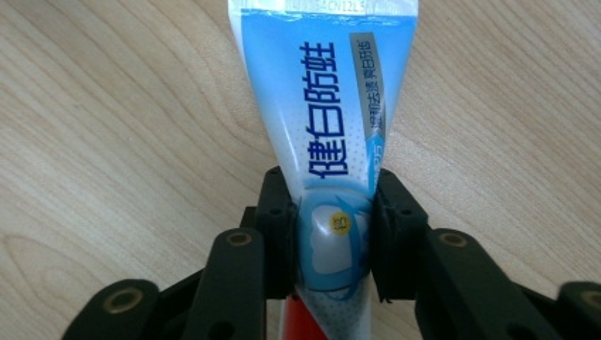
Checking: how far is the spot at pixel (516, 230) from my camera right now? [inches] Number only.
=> 4.7
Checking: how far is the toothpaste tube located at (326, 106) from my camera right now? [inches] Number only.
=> 3.1
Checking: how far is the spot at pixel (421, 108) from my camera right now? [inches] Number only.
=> 4.6
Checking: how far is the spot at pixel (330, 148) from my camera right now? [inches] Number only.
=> 3.1
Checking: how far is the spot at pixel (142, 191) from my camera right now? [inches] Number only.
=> 4.7
